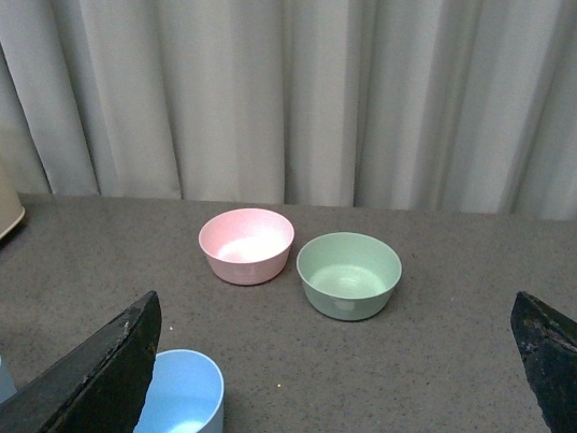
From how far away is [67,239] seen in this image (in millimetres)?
618

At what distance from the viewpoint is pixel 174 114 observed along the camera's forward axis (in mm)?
653

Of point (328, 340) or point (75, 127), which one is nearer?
point (328, 340)

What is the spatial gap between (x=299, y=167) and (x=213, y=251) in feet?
0.702

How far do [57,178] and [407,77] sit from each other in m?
0.578

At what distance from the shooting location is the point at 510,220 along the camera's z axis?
65.2cm

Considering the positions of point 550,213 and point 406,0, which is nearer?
point 406,0

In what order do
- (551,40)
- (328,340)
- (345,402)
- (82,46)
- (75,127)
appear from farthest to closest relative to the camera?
(75,127)
(82,46)
(551,40)
(328,340)
(345,402)

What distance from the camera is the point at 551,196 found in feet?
2.200

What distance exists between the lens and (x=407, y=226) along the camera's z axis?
64.2cm

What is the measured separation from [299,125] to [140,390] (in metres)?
0.588

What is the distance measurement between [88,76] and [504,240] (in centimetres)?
64.7

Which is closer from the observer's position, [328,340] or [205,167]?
[328,340]

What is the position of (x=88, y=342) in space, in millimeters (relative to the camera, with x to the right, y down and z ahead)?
(-37, 23, 80)

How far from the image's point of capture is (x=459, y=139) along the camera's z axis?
2.175 ft

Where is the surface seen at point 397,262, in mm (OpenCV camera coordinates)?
(123, 52, 487)

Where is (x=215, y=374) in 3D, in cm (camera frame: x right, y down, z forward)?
(-5.6, 12.1, 33.0)

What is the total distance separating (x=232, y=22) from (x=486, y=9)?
337 mm

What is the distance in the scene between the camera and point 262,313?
48.6cm

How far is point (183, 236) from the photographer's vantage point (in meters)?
0.618

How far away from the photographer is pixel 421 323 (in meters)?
0.469

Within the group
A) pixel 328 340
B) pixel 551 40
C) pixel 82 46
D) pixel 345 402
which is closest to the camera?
pixel 345 402

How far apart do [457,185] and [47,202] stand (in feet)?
2.219
